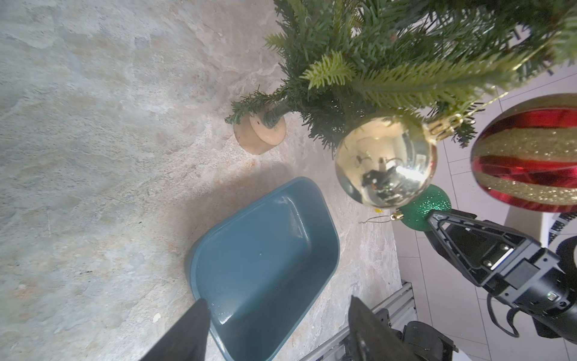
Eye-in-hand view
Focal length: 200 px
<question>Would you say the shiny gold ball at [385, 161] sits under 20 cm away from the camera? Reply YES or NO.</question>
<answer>YES</answer>
